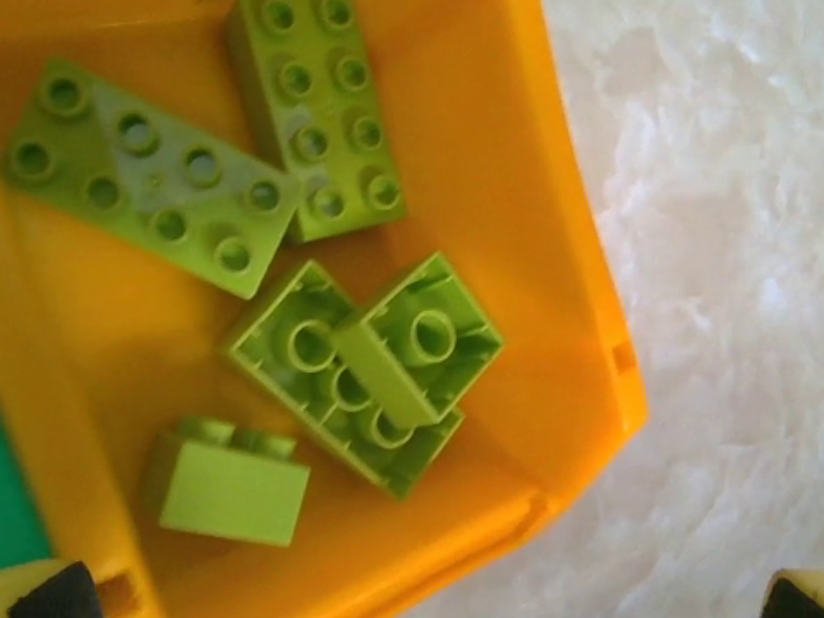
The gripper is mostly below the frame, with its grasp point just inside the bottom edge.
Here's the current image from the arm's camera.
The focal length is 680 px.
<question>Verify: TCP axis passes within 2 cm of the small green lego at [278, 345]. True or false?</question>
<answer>false</answer>
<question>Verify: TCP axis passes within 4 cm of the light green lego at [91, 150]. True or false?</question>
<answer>false</answer>
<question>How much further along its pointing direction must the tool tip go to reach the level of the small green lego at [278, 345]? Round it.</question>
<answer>9 cm</answer>
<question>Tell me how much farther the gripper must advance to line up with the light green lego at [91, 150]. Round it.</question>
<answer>9 cm</answer>
